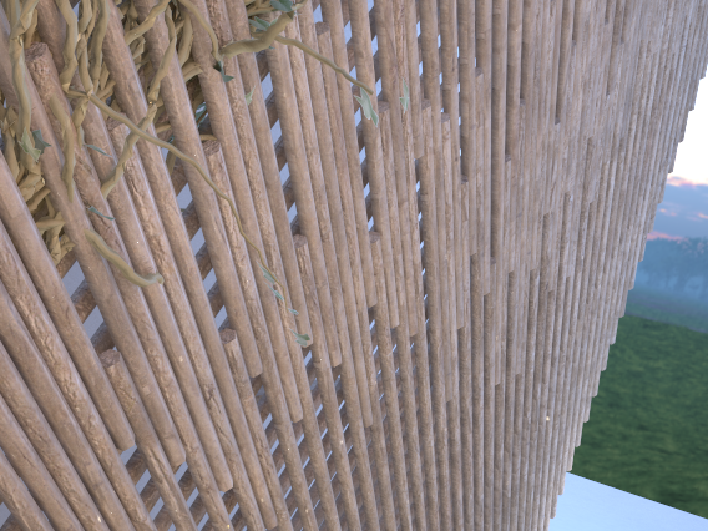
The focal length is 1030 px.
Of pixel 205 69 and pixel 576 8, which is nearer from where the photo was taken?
pixel 205 69

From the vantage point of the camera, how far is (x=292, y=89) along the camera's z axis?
1728 millimetres

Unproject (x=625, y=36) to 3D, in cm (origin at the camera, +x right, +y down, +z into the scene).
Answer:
(75, -58, 341)

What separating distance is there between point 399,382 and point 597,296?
1677mm

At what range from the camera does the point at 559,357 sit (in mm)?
3908

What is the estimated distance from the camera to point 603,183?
3.69m

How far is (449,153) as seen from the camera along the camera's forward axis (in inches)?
93.6

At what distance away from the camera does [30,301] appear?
126 centimetres

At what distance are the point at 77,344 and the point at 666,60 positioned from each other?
3.07m

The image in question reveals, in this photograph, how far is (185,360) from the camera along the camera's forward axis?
1.59 meters

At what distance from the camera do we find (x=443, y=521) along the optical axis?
10.3ft

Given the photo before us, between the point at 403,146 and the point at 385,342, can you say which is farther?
the point at 385,342

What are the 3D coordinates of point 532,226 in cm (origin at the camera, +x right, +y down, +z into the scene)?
(49, -9, 310)

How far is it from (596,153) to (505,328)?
67 cm

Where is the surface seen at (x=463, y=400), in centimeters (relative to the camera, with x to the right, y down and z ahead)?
(31, 36, 299)

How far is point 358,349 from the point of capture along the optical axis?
2187 mm

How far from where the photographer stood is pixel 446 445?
2903 mm

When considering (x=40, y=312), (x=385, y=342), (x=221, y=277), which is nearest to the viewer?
(x=40, y=312)

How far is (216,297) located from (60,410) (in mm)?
473

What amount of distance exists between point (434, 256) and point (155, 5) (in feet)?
3.98

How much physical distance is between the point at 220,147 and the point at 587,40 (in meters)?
1.73

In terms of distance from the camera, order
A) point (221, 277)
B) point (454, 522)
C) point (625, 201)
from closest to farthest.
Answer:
point (221, 277), point (454, 522), point (625, 201)
